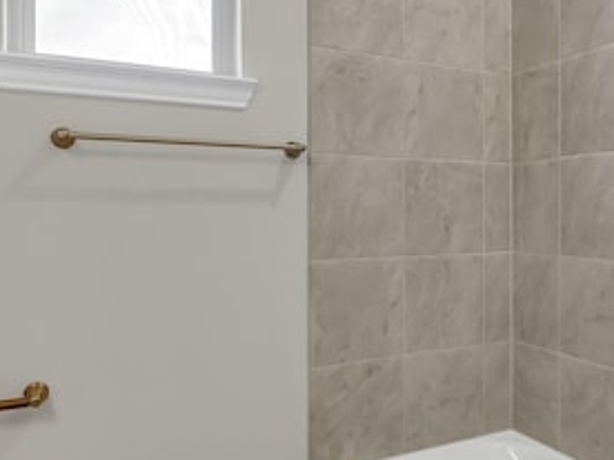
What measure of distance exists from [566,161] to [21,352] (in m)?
1.66

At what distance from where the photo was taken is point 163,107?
1.72 metres

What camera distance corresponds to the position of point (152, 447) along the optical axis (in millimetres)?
1762

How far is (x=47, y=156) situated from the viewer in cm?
163

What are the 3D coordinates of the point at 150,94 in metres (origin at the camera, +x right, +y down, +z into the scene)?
(-0.41, -0.37, 1.69)

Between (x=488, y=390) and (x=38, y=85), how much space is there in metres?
1.71

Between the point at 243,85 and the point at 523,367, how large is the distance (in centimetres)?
137

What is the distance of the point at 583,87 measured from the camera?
1.82 meters

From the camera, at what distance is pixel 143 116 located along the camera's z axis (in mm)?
1703

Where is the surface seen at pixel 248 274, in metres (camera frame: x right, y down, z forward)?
(-0.16, 0.13, 1.83)

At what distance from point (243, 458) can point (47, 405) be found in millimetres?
558

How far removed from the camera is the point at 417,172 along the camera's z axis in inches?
78.9

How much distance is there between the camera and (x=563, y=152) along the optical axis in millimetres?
1903

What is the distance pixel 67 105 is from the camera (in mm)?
1640

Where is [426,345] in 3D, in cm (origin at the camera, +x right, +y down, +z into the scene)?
(42, 39, 205)

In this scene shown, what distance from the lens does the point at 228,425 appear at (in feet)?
6.02

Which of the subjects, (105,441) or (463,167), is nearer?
(105,441)

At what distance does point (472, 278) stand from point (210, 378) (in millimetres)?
944

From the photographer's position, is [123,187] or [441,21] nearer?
[123,187]

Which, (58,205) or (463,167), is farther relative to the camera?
(463,167)

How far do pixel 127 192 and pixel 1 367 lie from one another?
525 mm
